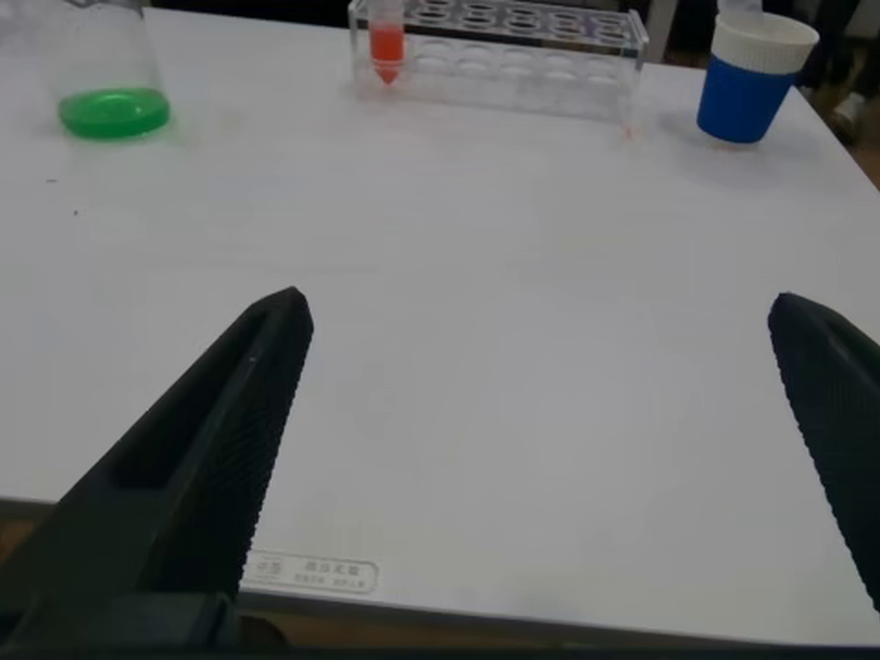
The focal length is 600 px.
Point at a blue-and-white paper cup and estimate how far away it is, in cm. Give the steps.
Pixel: (763, 44)
Edge pixels: (708, 69), (789, 86)
Size in the image = √((789 - 708)² + (86 - 69)²) = 83 px
Real size ≈ 6.3 cm
Distance from the camera = focal length × real size / size in the image = 600 × 6.3 / 83 = 45.5 cm
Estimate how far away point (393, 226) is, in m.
0.379
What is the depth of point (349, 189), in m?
0.407
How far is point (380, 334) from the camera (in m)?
0.308
